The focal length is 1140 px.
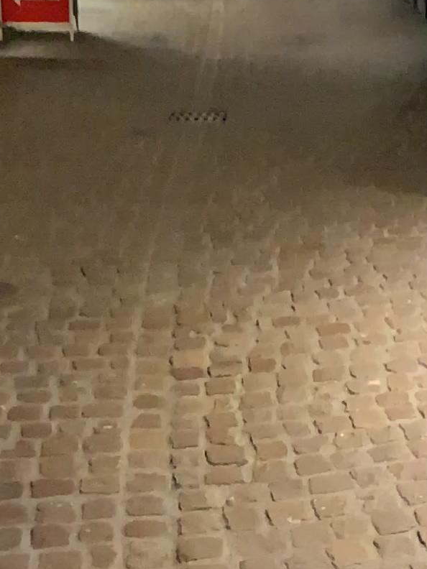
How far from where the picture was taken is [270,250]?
4.29 meters

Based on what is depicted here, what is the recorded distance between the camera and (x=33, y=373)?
3.25 m

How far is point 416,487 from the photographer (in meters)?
2.56

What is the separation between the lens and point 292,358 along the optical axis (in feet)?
10.9

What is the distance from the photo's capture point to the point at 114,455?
110 inches

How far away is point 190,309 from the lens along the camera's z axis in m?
3.74

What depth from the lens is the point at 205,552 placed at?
2382 millimetres
